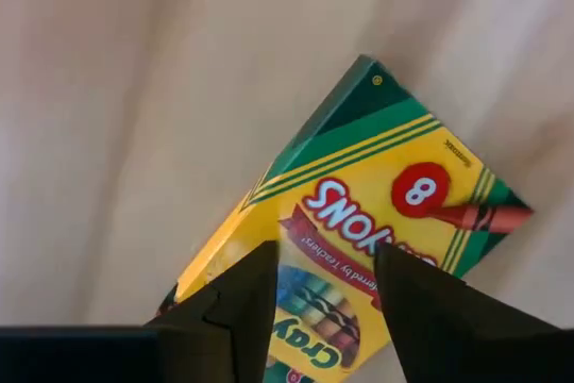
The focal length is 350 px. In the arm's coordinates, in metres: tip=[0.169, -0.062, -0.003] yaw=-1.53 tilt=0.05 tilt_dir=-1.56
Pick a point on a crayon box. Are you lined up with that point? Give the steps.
Crayon box: pixel (378, 202)
Where the gripper would land: (327, 254)
Gap right in the picture ≈ 0.013 m
Gap up in the picture ≈ 0.020 m
Picture right, in the arm's axes = (cos(yaw), sin(yaw)) = (cos(-1.53), sin(-1.53)) = (0.041, -0.999)
Picture up, in the arm's axes = (-sin(yaw), cos(yaw)) = (0.999, 0.041)
Move = gap right × picture right + gap up × picture up = 0.013 × (0.041, -0.999) + 0.020 × (0.999, 0.041) = (0.021, -0.012) m
Target = tip + move = (0.169, -0.062) + (0.021, -0.012) = (0.190, -0.074) m
Length of the move = √(0.021² + (-0.012)²) = 0.024 m
Lined up (within 0.02 m)? 0.024 ≥ 0.02, so no
